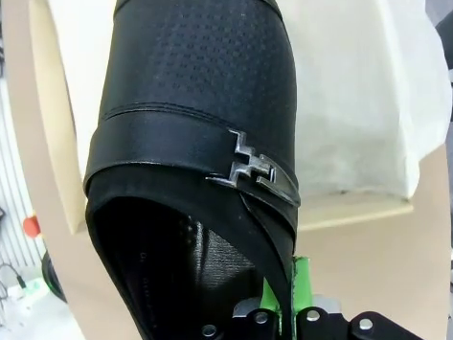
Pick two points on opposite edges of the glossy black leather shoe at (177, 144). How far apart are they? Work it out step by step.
Real size ≈ 7.8 cm
Opposite edges: (92, 139), (293, 152)
Size in the image = √((293 − 92)² + (152 − 139)²) = 201 px
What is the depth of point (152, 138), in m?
0.108
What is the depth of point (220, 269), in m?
0.158
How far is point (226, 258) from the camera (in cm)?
15.8
